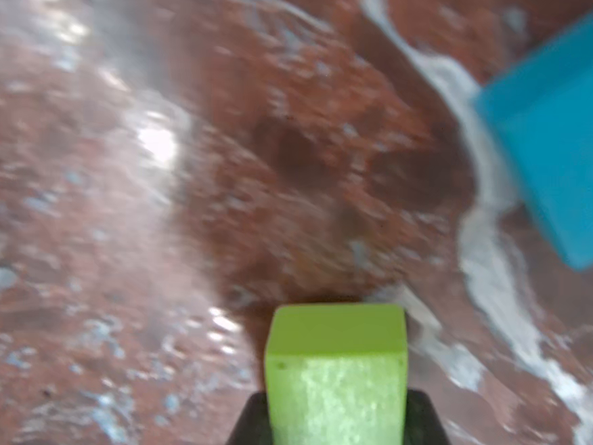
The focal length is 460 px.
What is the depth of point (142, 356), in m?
0.095
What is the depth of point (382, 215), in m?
0.085
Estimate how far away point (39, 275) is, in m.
0.085
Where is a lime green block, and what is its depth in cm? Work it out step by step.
Position in the image: (336, 350)
Edge pixels: (272, 429), (402, 429)
Span in the image = 402 - 272 = 130 px
Real span ≈ 2.3 cm
Distance = focal length × real span / span in the image = 460 × 2.3 / 130 = 8.1 cm
